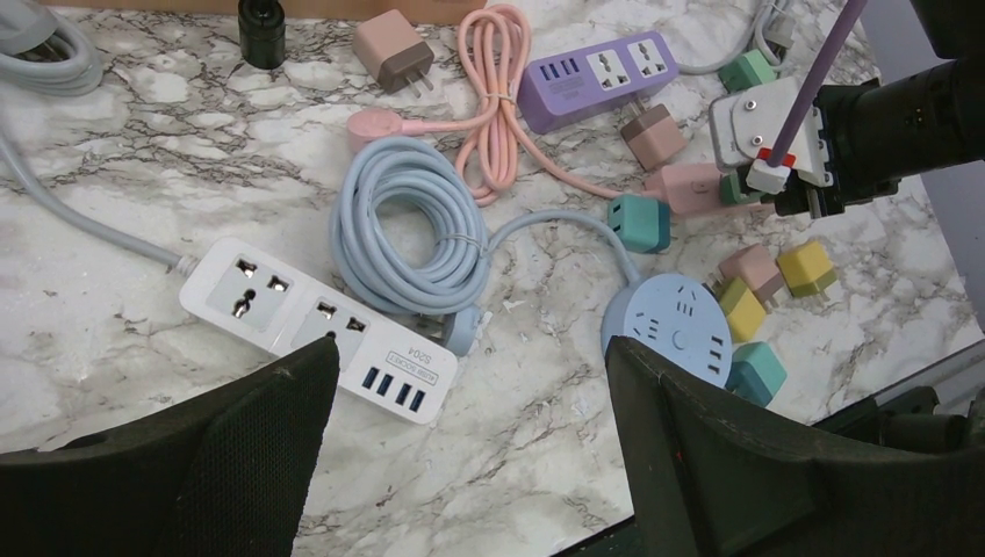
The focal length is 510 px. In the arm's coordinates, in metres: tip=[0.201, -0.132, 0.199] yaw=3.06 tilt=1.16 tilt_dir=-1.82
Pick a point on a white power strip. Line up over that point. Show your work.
White power strip: pixel (247, 293)
Where the gripper would land: (378, 380)
Gap right in the image ≈ -0.074 m
Gap up in the image ≈ 0.045 m
Image right, in the arm's axes = (cos(yaw), sin(yaw)) = (cos(3.06), sin(3.06)) = (-0.997, 0.082)
Image up, in the arm's axes = (-sin(yaw), cos(yaw)) = (-0.082, -0.997)
Move = gap right * image right + gap up * image up = -0.074 * (-0.997, 0.082) + 0.045 * (-0.082, -0.997) = (0.070, -0.051) m
Goal = tip + move = (0.201, -0.132) + (0.070, -0.051) = (0.271, -0.183) m
Distance to move = sqrt(0.070^2 + (-0.051)^2) = 0.087 m
Already lined up (within 0.02 m)? 0.087 >= 0.02, so no
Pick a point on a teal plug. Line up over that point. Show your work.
Teal plug: pixel (638, 214)
Where the gripper would land: (378, 380)
Gap right in the image ≈ 0.202 m
Gap up in the image ≈ 0.137 m
Image right, in the arm's axes = (cos(yaw), sin(yaw)) = (cos(3.06), sin(3.06)) = (-0.997, 0.082)
Image up, in the arm's axes = (-sin(yaw), cos(yaw)) = (-0.082, -0.997)
Move = gap right * image right + gap up * image up = 0.202 * (-0.997, 0.082) + 0.137 * (-0.082, -0.997) = (-0.213, -0.120) m
Goal = tip + move = (0.201, -0.132) + (-0.213, -0.120) = (-0.012, -0.252) m
Distance to move = sqrt((-0.213)^2 + (-0.120)^2) = 0.244 m
Already lined up (within 0.02 m)? 0.244 >= 0.02, so no
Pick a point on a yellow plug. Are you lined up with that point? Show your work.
Yellow plug: pixel (805, 263)
Where the gripper would land: (378, 380)
Gap right in the image ≈ 0.396 m
Gap up in the image ≈ 0.118 m
Image right, in the arm's axes = (cos(yaw), sin(yaw)) = (cos(3.06), sin(3.06)) = (-0.997, 0.082)
Image up, in the arm's axes = (-sin(yaw), cos(yaw)) = (-0.082, -0.997)
Move = gap right * image right + gap up * image up = 0.396 * (-0.997, 0.082) + 0.118 * (-0.082, -0.997) = (-0.404, -0.085) m
Goal = tip + move = (0.201, -0.132) + (-0.404, -0.085) = (-0.203, -0.217) m
Distance to move = sqrt((-0.404)^2 + (-0.085)^2) = 0.413 m
Lined up (within 0.02 m)? 0.413 >= 0.02, so no
